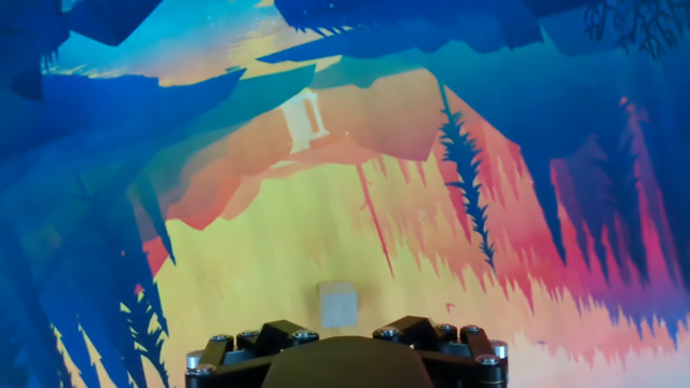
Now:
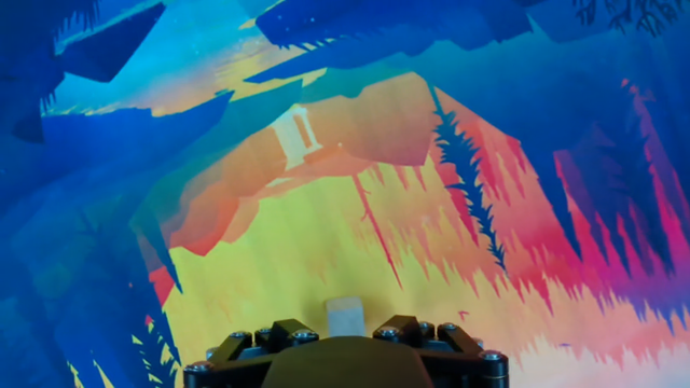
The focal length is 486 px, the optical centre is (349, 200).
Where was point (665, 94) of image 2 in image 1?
[659, 115]
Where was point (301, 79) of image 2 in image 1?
[314, 64]
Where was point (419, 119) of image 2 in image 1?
[427, 115]
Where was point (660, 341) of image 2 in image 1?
[629, 345]
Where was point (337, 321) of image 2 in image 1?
[331, 305]
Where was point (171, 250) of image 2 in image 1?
[168, 222]
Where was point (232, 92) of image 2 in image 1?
[244, 69]
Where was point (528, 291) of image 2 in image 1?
[513, 289]
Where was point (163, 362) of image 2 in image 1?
[150, 332]
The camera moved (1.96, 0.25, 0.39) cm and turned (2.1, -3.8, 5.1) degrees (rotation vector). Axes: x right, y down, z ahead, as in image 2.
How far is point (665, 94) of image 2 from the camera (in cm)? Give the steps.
Same point in image 1: (659, 115)
Lens distortion: small
Without the rotation = (659, 115) rotated by (-2.1, 3.8, -5.1) degrees = (695, 100)
Disparity in x = 695 - 665 = 30 px
Pixels from centre = 695 - 349 = 346 px
Depth = (focal length · move right - pixels from centre · move ahead) / disparity = (486 · 1.96 - 346 · 0.39) / 30 = (952.56 - 134.94) / 30 = 817.62 / 30 = 27.3 cm
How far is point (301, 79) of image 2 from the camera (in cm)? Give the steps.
Same point in image 1: (314, 64)
Lens distortion: small
Without the rotation = (314, 64) rotated by (-2.1, 3.8, -5.1) degrees = (335, 86)
Disparity in x = 335 - 301 = 34 px
Pixels from centre = 335 - 349 = -14 px
Depth = (focal length · move right - pixels from centre · move ahead) / disparity = (486 · 1.96 - (-14) · 0.39) / 34 = (952.56 - (-5.46)) / 34 = 958.02 / 34 = 28.2 cm
